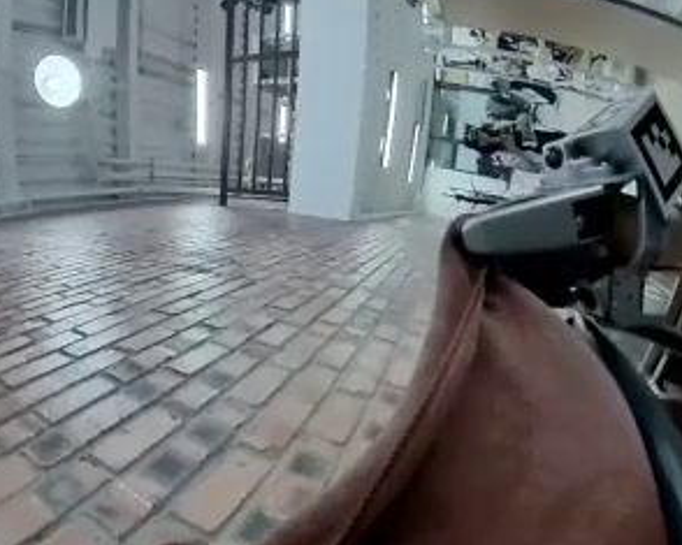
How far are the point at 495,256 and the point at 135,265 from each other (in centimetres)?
106.4

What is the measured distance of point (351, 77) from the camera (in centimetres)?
331.8

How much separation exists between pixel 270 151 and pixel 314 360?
3728mm

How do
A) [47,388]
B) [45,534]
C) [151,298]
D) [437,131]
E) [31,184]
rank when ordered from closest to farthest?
1. [45,534]
2. [47,388]
3. [151,298]
4. [31,184]
5. [437,131]

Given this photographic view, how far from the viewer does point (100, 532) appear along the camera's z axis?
18.4 cm

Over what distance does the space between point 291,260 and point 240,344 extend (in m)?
0.770

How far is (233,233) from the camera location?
1.888m

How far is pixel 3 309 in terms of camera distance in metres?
0.539

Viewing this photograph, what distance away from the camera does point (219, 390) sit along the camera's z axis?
43.3cm

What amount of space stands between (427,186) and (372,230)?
4.649 meters

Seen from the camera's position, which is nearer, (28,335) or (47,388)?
(47,388)

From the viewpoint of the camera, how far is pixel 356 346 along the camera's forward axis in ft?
2.218

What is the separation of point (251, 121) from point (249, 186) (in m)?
0.733

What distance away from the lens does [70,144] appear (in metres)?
3.564

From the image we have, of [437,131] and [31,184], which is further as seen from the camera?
[437,131]

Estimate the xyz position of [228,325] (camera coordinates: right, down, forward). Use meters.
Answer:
(-0.213, 0.099, 0.652)

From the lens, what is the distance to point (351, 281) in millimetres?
1172

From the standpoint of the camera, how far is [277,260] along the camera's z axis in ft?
4.300

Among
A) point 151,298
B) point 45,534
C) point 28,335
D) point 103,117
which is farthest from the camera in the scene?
point 103,117

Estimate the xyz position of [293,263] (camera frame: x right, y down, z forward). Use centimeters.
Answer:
(-16.8, -3.6, 129.5)

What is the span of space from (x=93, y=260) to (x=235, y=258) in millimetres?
510

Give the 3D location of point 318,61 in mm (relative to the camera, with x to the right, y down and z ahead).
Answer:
(-94, -2000, 3339)

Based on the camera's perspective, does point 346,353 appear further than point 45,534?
Yes
